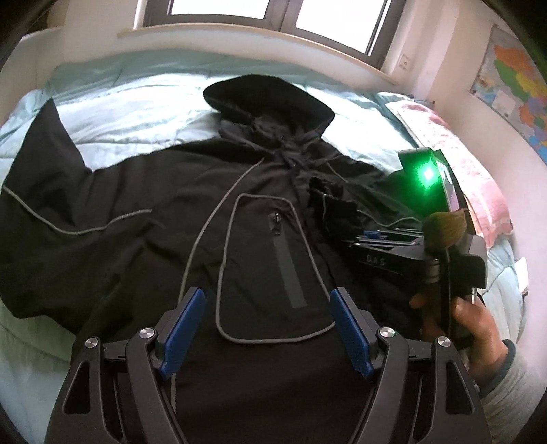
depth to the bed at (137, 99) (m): 0.36
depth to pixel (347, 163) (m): 0.36
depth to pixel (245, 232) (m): 0.22
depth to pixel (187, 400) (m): 0.10
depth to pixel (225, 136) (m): 0.30
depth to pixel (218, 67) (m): 0.59
